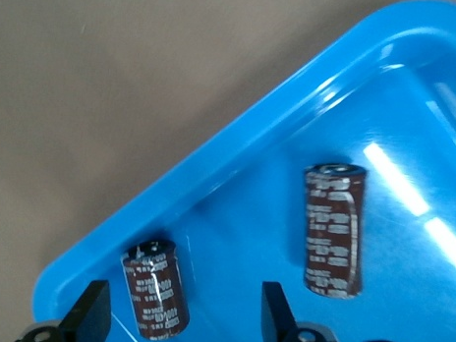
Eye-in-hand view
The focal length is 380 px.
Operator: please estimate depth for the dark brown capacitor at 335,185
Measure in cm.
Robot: 16.9 centimetres
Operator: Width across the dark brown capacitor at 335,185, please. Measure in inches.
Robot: 0.9 inches
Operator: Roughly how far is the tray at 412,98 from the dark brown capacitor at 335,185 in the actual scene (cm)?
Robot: 6.1 centimetres
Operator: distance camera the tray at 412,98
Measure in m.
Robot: 0.184 metres
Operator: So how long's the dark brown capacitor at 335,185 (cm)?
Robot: 6.3 centimetres
